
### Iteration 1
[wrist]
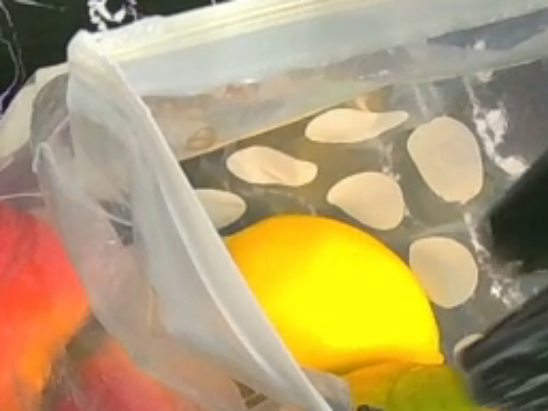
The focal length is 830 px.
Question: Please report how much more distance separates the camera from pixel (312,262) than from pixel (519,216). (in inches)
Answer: 4.7 inches

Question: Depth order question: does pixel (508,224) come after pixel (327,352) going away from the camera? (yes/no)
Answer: no


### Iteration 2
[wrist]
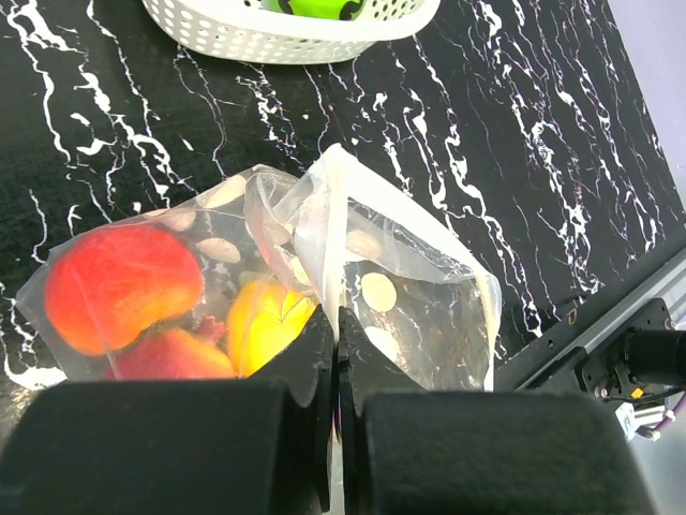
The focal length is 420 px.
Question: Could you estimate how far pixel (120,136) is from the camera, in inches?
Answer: 11.4 inches

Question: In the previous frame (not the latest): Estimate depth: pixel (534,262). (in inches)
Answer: 6.2 inches


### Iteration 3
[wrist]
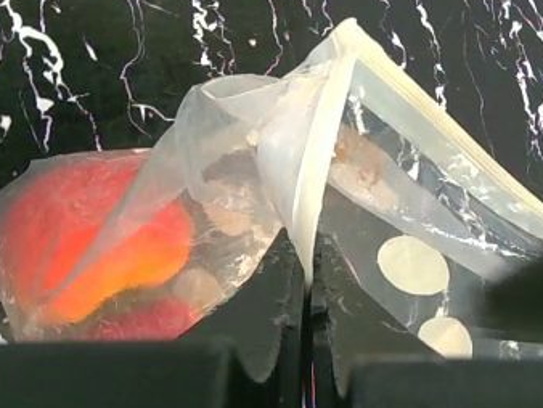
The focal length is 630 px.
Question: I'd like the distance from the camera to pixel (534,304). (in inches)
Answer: 5.1 inches

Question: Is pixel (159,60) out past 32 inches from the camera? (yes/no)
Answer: no

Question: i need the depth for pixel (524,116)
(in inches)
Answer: 20.6 inches


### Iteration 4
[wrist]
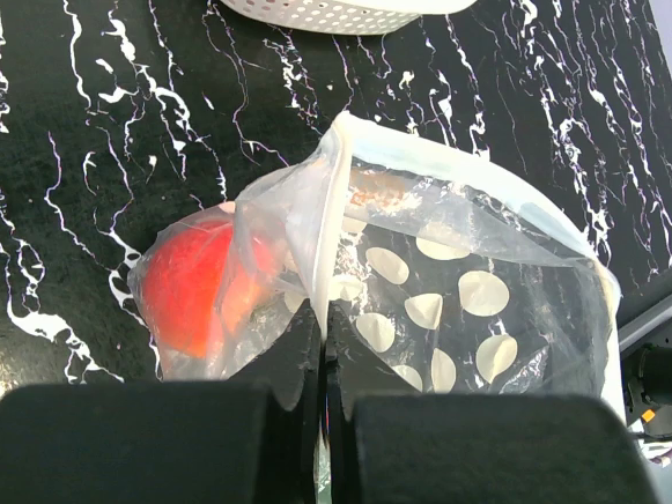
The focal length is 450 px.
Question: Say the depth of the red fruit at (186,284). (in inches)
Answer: 9.2 inches

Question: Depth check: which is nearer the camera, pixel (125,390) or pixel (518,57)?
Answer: pixel (125,390)

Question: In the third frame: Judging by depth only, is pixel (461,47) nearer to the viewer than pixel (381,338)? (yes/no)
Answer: no

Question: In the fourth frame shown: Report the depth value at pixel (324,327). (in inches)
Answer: 4.9 inches

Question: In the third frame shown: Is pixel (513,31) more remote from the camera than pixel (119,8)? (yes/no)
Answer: yes

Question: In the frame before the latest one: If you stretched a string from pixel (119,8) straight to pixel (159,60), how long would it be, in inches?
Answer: 1.4 inches

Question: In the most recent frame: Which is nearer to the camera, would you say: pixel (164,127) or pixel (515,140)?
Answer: pixel (164,127)

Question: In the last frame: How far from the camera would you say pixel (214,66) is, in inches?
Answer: 12.9 inches

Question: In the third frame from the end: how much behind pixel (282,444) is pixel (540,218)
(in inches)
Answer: 17.1 inches

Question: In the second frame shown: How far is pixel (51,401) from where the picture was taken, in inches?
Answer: 1.3 inches

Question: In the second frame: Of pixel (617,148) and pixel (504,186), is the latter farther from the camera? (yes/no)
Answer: no

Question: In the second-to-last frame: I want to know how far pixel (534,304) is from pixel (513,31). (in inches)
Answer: 18.4 inches

